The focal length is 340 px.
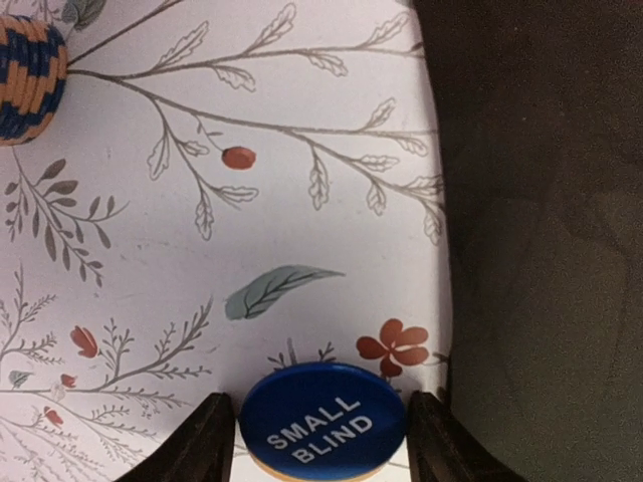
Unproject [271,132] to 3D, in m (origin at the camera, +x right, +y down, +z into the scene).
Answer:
(-0.011, -0.024, 0.076)

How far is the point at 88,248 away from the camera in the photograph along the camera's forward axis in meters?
0.08

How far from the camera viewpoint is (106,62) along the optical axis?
7.2 centimetres

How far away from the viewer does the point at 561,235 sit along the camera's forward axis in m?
0.08

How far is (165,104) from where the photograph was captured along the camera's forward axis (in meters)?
0.07

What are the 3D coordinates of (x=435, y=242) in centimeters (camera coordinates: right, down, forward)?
(2.9, 0.1, 8.1)

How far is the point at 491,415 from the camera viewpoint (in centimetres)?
9.1

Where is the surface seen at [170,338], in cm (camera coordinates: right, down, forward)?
(-4.3, 3.0, 9.0)

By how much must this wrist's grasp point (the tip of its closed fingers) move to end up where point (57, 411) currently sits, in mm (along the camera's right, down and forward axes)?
(-110, 21, 8)

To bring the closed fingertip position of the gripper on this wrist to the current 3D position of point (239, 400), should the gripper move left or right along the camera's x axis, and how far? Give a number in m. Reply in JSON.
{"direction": "left", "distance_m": 0.024}

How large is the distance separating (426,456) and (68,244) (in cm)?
11.9

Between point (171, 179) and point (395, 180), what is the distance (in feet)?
0.18

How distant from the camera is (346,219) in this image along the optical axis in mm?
81

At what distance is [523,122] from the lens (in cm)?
7.0

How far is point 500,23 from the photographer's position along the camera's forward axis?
0.07 m

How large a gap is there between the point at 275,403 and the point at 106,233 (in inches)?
2.62

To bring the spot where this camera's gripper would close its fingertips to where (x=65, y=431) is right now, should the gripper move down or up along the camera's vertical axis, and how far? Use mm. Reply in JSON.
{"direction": "down", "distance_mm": 33}

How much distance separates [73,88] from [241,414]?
0.348ft

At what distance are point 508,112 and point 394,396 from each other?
0.263ft

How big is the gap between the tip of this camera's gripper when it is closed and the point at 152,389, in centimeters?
5.4

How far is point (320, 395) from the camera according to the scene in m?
0.09
